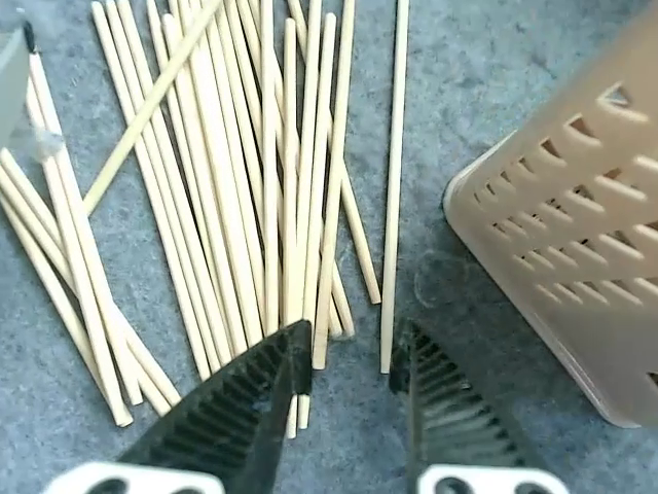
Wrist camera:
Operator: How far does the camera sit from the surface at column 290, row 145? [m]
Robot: 0.218 m
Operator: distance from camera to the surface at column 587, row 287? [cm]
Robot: 16.1 cm
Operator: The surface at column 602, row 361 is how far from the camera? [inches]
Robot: 7.3 in
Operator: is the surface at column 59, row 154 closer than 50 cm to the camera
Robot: yes
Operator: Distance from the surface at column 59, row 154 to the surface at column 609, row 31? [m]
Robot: 0.282 m
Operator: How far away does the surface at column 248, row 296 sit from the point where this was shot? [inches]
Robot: 8.1 in
